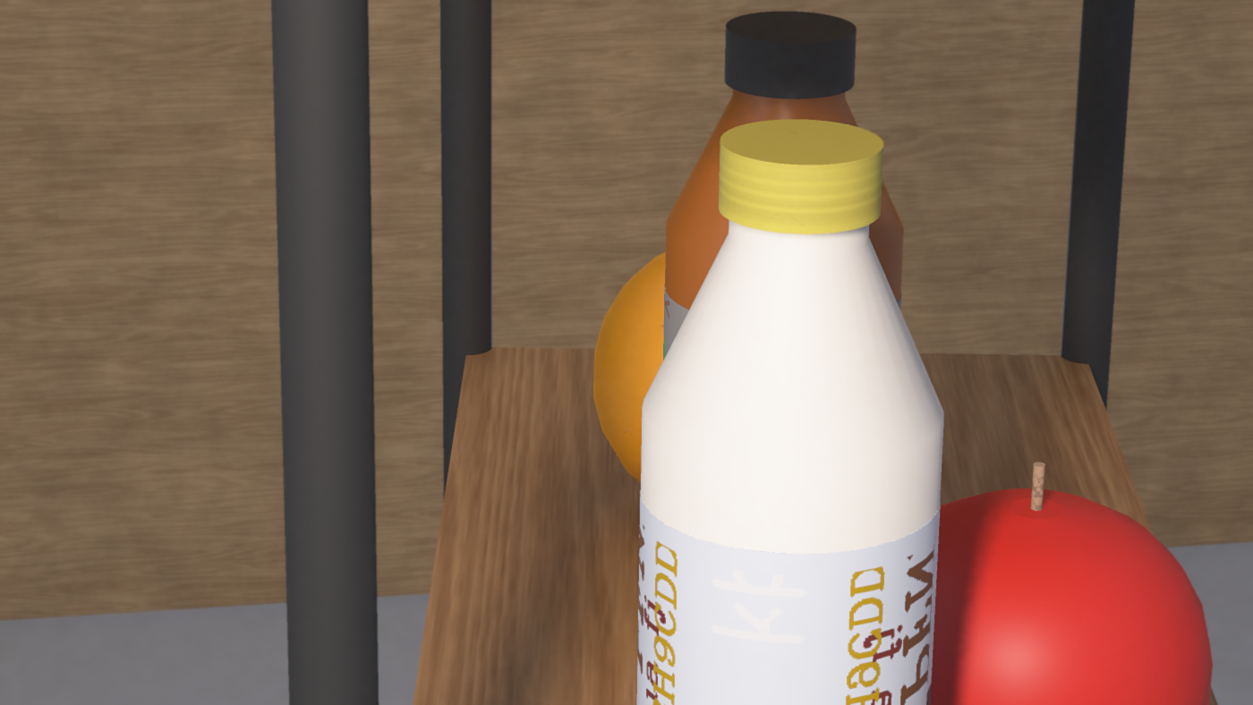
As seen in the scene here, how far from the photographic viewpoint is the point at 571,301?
11.437ft

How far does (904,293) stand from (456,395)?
259.9 cm

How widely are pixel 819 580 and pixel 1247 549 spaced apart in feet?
10.564

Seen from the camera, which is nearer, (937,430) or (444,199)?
(937,430)

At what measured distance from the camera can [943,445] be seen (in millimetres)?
912

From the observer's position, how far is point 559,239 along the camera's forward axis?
11.348 feet

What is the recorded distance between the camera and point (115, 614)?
3.513 m

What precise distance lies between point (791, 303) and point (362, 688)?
107 mm

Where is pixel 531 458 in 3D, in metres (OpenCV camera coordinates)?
(-0.027, 0.030, 0.899)

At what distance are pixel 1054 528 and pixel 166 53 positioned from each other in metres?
2.722

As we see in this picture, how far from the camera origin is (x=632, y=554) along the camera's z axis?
2.744ft

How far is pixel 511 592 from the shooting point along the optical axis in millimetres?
812

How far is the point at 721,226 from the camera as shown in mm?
726

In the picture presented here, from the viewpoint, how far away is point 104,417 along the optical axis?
3.435 meters

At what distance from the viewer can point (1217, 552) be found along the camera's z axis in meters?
3.713

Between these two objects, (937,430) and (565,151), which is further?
(565,151)

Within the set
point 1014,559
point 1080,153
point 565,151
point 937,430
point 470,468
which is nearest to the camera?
point 937,430

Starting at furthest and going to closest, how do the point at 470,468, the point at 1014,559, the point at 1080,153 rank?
the point at 1080,153, the point at 470,468, the point at 1014,559

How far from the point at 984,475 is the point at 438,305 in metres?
2.588

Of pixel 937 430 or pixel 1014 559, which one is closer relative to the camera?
pixel 937 430

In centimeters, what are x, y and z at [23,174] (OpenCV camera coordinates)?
(-63.1, -18.7, 332.7)

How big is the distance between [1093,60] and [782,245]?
391mm

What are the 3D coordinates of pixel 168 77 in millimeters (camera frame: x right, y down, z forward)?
(-478, -287, 3320)
